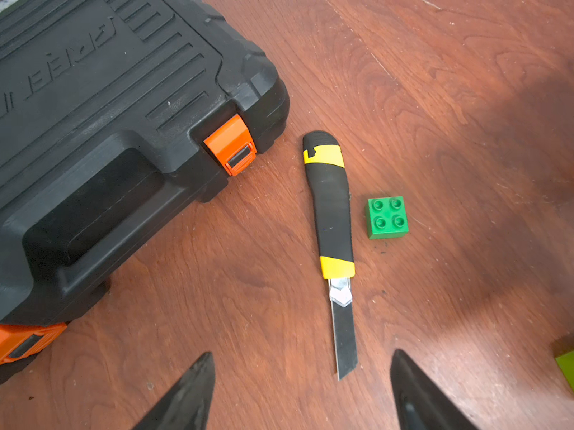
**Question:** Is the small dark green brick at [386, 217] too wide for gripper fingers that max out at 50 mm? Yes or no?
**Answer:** No.

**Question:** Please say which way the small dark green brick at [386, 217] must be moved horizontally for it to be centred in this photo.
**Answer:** left

